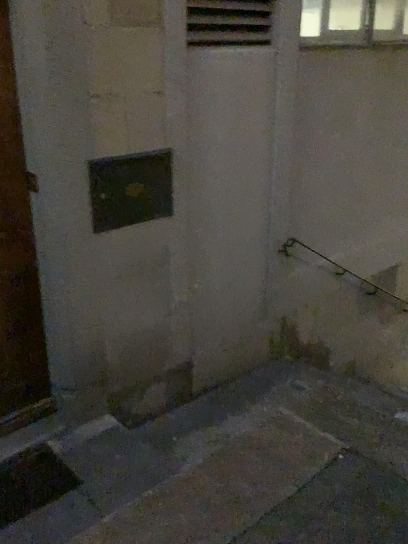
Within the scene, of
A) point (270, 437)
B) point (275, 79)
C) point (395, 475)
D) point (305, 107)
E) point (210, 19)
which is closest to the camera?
point (395, 475)

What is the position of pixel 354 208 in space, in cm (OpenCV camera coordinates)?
(110, -47, 423)

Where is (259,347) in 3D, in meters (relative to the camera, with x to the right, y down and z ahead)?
(0.37, 0.50, 3.90)

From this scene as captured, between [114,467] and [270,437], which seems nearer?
[270,437]

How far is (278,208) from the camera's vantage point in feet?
11.7

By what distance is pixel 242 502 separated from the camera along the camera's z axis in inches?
72.7

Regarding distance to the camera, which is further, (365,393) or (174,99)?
(365,393)

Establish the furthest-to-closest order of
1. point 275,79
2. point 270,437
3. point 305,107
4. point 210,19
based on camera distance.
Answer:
point 305,107 > point 275,79 > point 210,19 > point 270,437

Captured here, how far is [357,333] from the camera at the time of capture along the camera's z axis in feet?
15.4

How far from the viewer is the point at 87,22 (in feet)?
7.82

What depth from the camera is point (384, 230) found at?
4.60 metres

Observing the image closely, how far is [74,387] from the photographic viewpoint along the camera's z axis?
2940 mm

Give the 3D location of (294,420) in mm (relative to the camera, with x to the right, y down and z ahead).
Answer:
(346, 567, 2252)

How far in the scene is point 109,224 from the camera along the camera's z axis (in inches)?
110

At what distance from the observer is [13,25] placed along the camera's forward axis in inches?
90.2

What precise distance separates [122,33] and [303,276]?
2.10m

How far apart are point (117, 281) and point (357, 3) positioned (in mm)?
2457

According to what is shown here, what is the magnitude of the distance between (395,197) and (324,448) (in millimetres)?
2982

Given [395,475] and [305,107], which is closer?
[395,475]

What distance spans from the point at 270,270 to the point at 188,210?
2.73ft

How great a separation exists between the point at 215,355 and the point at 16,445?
129 cm

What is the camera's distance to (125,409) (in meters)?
3.20

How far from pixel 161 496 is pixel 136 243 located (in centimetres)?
139
